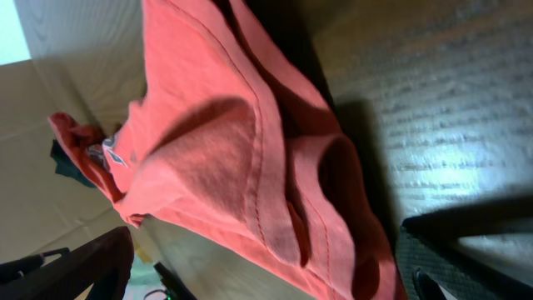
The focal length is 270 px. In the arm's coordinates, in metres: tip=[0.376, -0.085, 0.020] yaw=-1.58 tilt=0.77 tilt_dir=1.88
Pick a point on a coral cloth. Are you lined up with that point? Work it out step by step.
Coral cloth: pixel (243, 173)
Going straight down, the gripper lands at: (276, 234)
Gap right in the picture ≈ -0.023 m
Gap up in the picture ≈ 0.011 m
Picture right, in the arm's axes = (cos(yaw), sin(yaw)) = (cos(-1.58), sin(-1.58)) = (-0.009, -1.000)
Picture up, in the arm's axes = (-sin(yaw), cos(yaw)) = (1.000, -0.009)
Move = gap right × picture right + gap up × picture up = -0.023 × (-0.009, -1.000) + 0.011 × (1.000, -0.009) = (0.011, 0.023) m
Goal = tip + move = (0.376, -0.085) + (0.011, 0.023) = (0.387, -0.062) m
Length of the move = √(0.011² + 0.023²) = 0.025 m
Lined up (within 0.02 m)? 0.025 ≥ 0.02, so no
